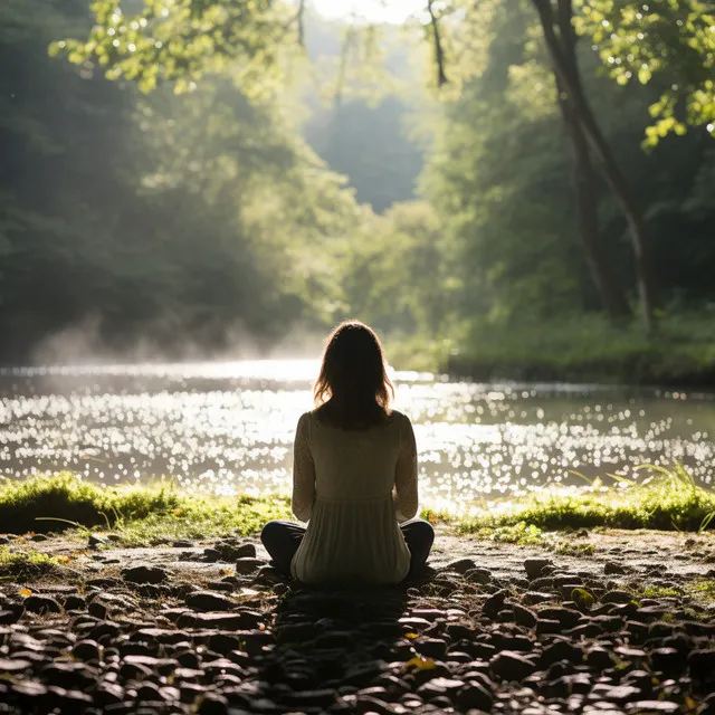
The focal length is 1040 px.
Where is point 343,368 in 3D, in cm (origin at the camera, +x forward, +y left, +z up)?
(494, 7, -5)

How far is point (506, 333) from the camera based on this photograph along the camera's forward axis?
35906 mm

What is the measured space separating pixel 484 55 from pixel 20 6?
18.2 m

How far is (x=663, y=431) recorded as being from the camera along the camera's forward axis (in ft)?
52.4

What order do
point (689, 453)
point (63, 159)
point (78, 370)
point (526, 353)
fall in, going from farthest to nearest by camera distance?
point (63, 159) > point (78, 370) > point (526, 353) > point (689, 453)

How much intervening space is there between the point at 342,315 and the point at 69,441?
4670cm

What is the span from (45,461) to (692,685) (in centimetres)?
1007

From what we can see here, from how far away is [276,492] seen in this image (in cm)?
948

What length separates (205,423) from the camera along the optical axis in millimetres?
17469

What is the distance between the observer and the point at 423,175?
46.6 metres

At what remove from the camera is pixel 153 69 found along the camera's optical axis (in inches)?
690

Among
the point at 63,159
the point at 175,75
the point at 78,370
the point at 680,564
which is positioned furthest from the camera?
the point at 63,159

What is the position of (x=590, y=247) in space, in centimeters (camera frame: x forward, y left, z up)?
(2997, -672, 317)

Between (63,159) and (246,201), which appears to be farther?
(246,201)

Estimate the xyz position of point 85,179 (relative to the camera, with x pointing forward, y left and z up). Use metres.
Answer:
(45.81, 12.00, 7.86)

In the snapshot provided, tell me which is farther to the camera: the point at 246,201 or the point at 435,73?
the point at 246,201

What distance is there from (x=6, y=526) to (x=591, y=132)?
1932 centimetres

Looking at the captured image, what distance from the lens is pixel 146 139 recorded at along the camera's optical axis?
47062 mm

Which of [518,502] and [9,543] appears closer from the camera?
[9,543]

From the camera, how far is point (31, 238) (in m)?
43.8

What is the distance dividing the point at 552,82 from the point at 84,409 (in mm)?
20394

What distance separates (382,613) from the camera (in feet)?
15.3

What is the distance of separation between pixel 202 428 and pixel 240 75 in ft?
38.1
